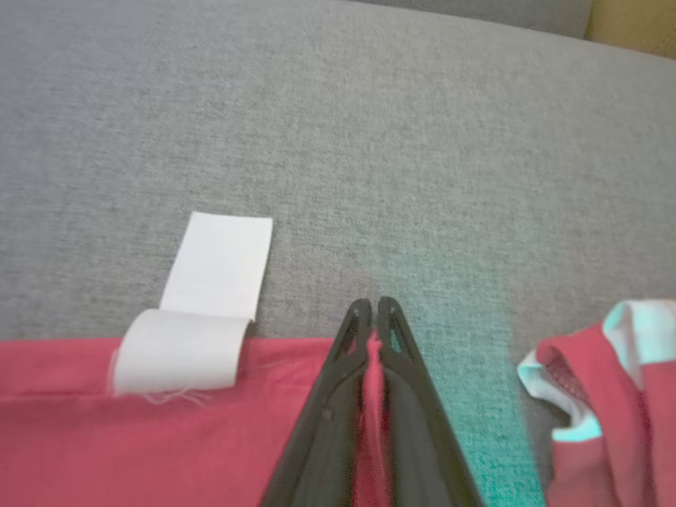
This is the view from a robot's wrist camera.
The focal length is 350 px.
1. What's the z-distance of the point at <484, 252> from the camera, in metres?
0.114 m
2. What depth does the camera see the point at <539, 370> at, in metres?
0.091 m
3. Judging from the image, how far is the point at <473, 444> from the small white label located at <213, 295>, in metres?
0.084 m
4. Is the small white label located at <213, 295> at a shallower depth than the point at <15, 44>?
Yes
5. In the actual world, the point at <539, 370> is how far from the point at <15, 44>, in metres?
0.232 m
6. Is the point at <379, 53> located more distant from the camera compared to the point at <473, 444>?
Yes
